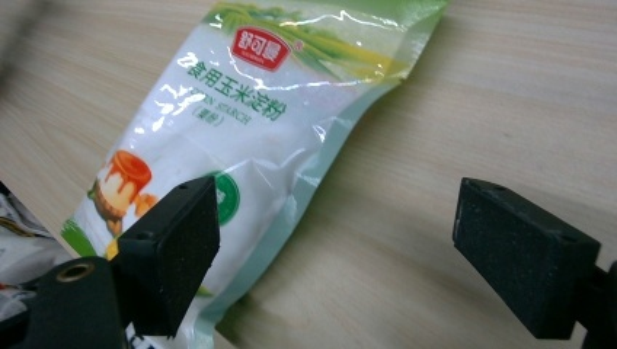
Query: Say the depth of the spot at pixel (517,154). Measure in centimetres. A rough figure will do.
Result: 13 cm
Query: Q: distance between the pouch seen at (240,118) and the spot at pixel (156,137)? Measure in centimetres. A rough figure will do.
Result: 5 cm
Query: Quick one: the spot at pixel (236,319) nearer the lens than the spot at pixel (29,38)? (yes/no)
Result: yes
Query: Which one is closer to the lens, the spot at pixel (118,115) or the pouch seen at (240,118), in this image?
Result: the pouch seen at (240,118)
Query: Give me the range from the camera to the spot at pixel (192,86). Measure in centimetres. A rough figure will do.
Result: 18 cm
